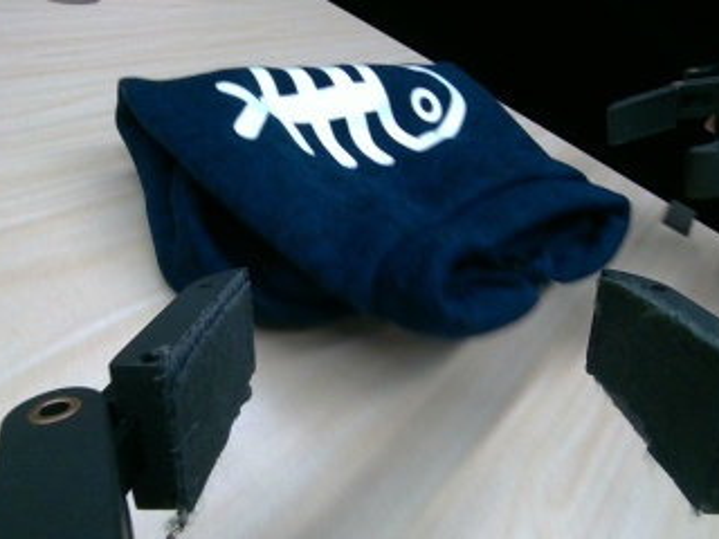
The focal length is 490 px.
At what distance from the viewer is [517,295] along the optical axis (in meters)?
0.173

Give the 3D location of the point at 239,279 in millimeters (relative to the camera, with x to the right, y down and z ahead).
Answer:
(-23, 2, 93)

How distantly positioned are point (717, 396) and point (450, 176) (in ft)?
0.531

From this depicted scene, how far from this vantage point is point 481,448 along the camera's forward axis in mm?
175

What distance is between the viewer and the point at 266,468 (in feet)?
0.497

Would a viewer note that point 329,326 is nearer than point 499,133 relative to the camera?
Yes

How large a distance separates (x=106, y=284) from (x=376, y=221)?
0.343ft

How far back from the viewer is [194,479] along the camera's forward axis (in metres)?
0.073

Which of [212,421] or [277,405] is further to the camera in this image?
[277,405]

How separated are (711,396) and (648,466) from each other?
0.149 meters

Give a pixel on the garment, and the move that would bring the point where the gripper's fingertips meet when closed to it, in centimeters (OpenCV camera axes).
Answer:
[351, 189], offset (-1.8, -3.7, 7.3)

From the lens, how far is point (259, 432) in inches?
6.27

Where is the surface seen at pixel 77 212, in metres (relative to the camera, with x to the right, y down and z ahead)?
(-0.119, -0.024, 0.209)

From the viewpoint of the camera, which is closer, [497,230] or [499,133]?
[497,230]

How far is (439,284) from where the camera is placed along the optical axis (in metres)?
0.143

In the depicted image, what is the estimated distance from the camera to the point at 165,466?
2.71 inches

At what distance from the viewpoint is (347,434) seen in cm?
16.6

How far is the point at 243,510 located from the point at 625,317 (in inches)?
4.55
